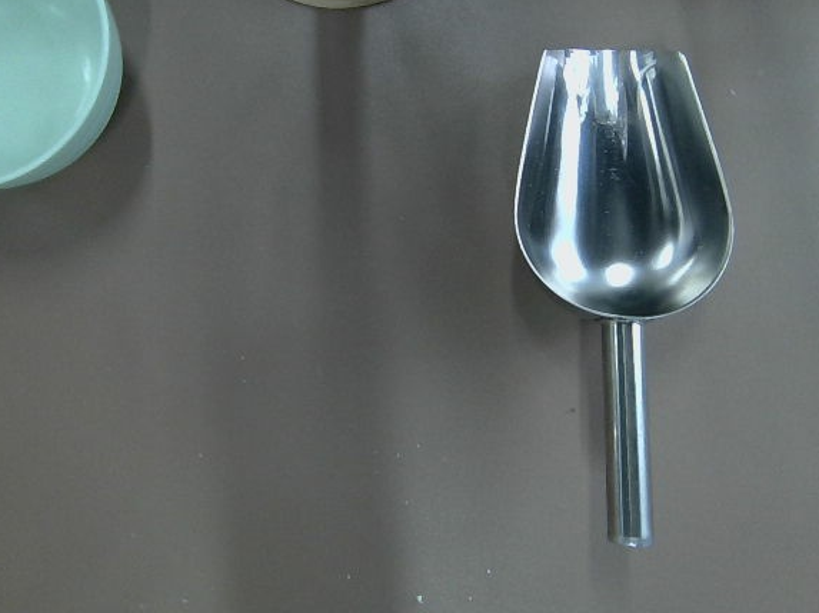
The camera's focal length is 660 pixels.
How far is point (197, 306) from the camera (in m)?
0.350
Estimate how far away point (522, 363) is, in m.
0.337
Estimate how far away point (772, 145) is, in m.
0.340
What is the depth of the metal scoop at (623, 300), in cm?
31.3
